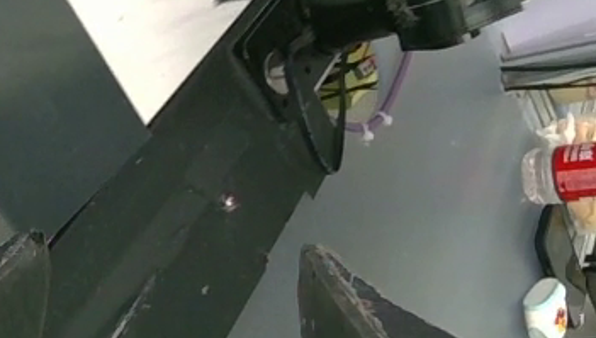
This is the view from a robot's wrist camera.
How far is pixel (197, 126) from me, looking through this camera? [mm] Roughly 461 millimetres
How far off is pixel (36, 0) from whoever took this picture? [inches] Roughly 13.6 inches
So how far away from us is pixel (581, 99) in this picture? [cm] Roughly 94.3 centimetres
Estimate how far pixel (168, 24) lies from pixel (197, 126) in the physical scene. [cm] Roughly 6.6 centimetres
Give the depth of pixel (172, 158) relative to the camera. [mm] Roughly 441 millimetres
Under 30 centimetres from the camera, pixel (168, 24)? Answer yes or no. No
